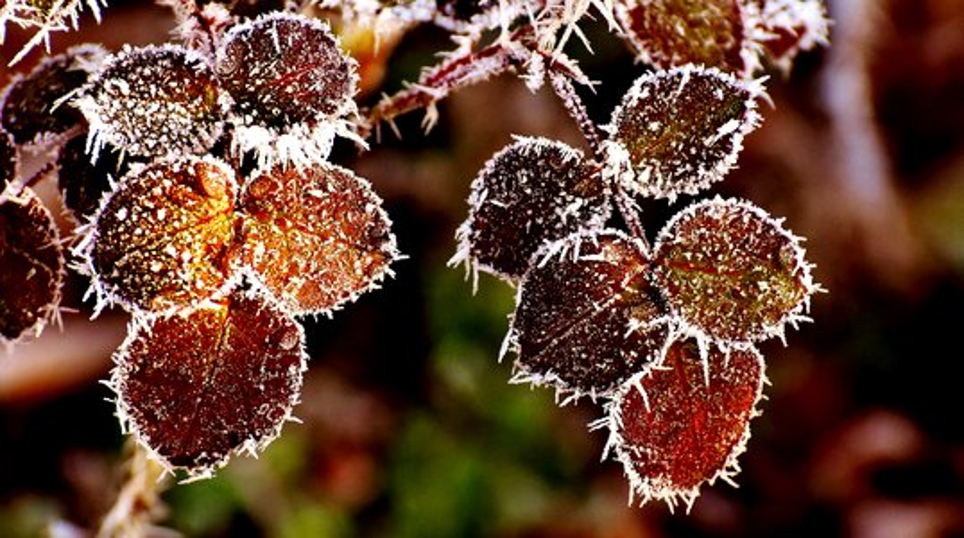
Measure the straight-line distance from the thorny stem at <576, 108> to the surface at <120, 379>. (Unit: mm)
57mm
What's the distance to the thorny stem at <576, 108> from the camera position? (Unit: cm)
16.2cm
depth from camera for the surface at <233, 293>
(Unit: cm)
15.8cm
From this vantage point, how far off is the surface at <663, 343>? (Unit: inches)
6.2in
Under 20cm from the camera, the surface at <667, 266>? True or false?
true
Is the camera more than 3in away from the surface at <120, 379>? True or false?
true
